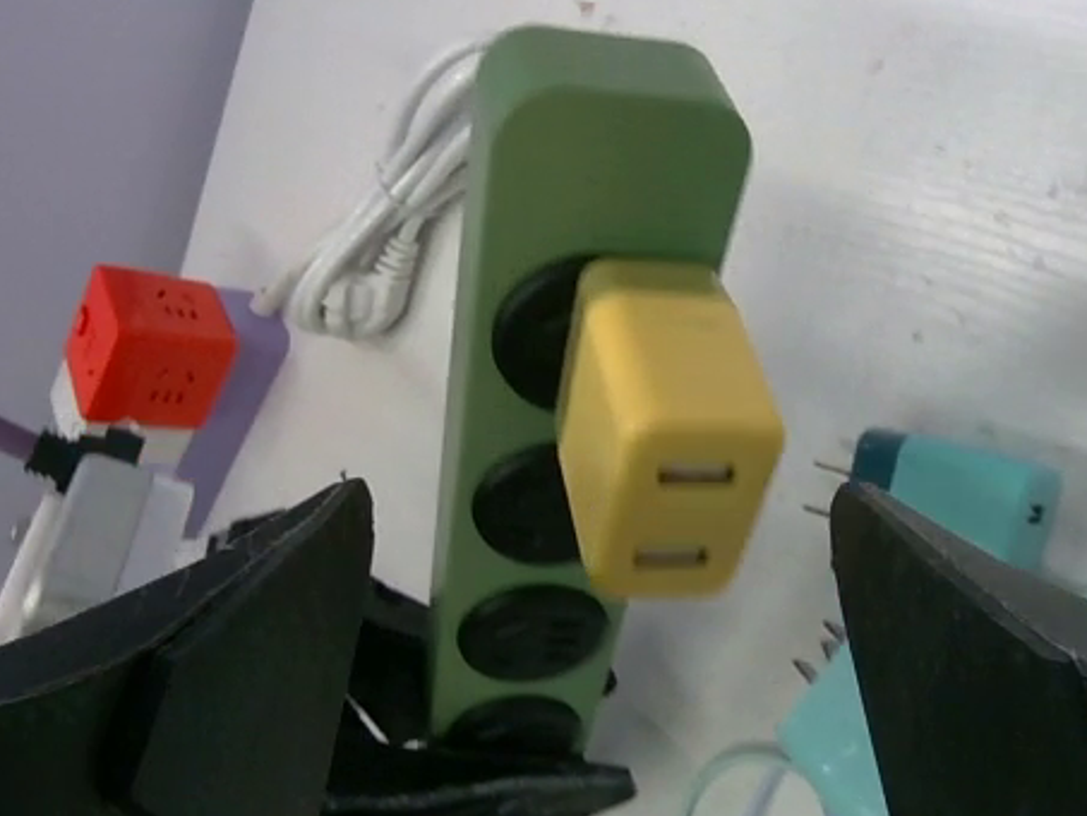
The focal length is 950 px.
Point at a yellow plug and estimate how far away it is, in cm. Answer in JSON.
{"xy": [668, 414], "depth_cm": 13.4}
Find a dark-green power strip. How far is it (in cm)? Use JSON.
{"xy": [608, 138], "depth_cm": 14.8}
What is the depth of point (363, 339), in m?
0.43
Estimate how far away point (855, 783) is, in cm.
22.6
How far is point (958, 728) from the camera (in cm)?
9.4
